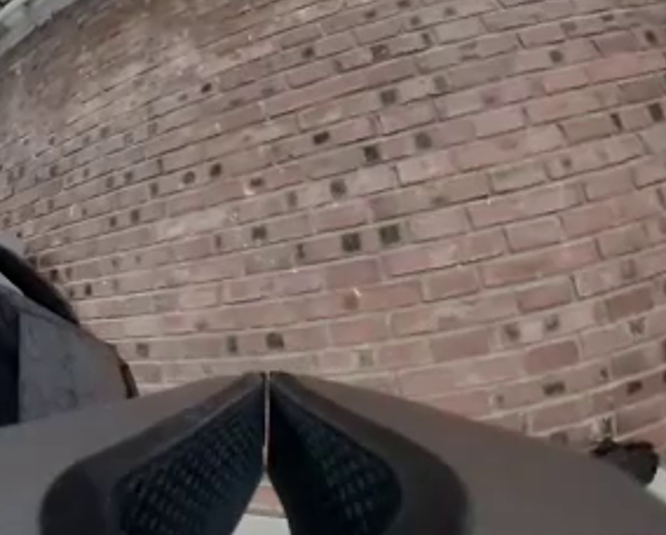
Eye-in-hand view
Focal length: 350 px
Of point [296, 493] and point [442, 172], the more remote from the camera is point [442, 172].
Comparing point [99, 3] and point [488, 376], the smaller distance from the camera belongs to point [488, 376].
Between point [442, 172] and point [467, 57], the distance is 10.9 inches.
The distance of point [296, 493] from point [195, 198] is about 31.8 inches.
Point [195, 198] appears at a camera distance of 31.6 inches.
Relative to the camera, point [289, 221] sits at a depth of 29.9 inches.
